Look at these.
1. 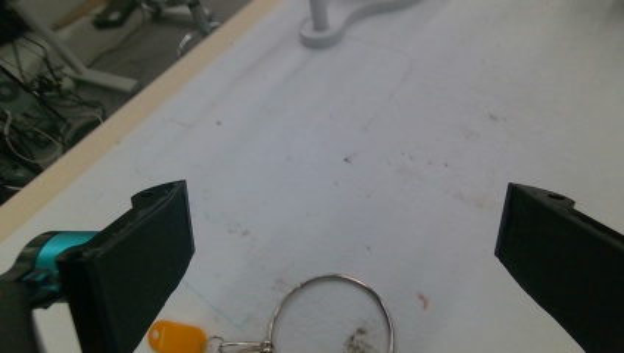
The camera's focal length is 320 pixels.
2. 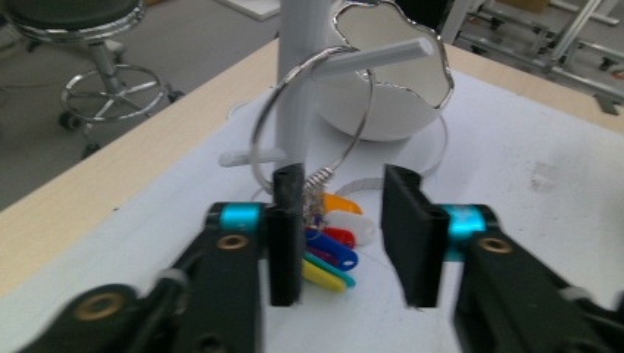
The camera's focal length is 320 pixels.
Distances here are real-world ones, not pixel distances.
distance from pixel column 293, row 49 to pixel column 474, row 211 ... 4 in
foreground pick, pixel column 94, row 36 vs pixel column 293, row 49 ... Pixel column 293, row 49
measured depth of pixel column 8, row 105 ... 45 in
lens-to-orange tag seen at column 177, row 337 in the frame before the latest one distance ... 9 in
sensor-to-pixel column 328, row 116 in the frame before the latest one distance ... 13 in
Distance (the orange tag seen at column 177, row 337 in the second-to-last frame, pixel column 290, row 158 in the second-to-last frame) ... 7 in
